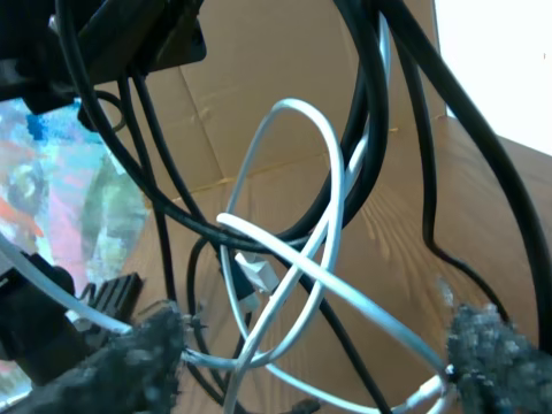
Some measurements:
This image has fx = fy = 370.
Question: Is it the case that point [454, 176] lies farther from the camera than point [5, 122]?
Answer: nope

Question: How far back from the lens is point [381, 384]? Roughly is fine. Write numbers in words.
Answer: thirteen inches

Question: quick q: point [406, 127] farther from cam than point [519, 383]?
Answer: yep

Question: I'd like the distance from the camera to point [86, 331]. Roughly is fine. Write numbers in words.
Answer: twenty inches

